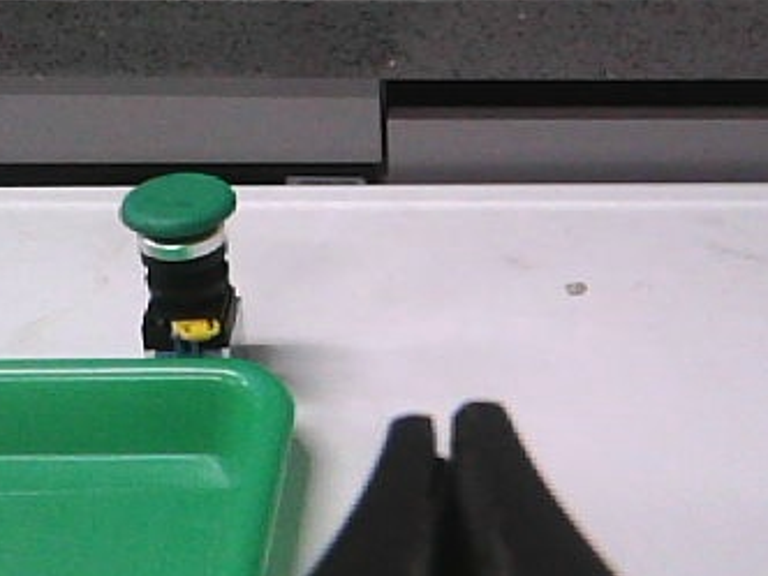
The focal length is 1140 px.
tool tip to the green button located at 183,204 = 28.2 cm.
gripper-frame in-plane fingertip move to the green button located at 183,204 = Left: 9.0 cm; down: 7.0 cm.
